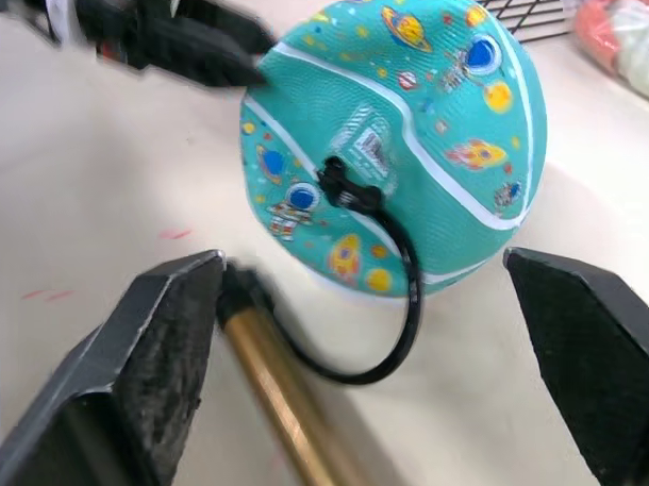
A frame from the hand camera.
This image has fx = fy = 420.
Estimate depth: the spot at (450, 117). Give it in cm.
The range from the camera to the spot at (450, 117) is 17.1 cm.
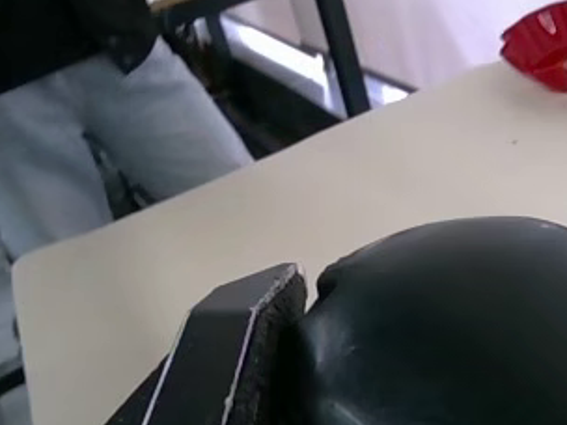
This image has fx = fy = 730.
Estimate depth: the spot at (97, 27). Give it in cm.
The range from the camera to the spot at (97, 27) is 101.5 cm.
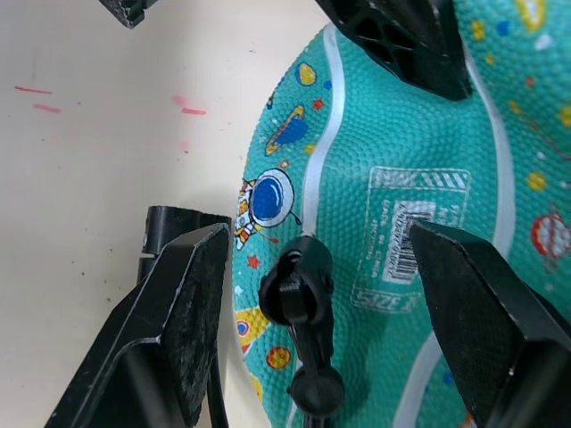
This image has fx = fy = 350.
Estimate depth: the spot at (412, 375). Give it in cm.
The range from the camera to the spot at (412, 375) is 10.4 cm.
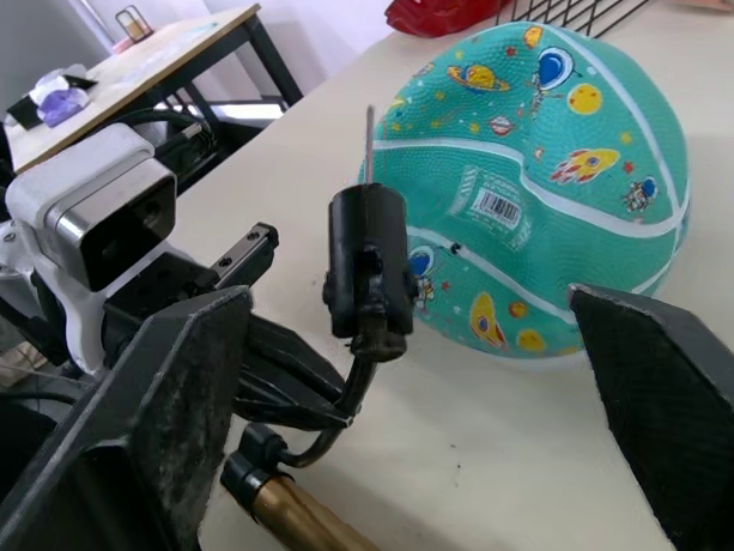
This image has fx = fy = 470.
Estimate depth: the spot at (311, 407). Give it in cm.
The range from the camera to the spot at (311, 407) is 15.6 cm.
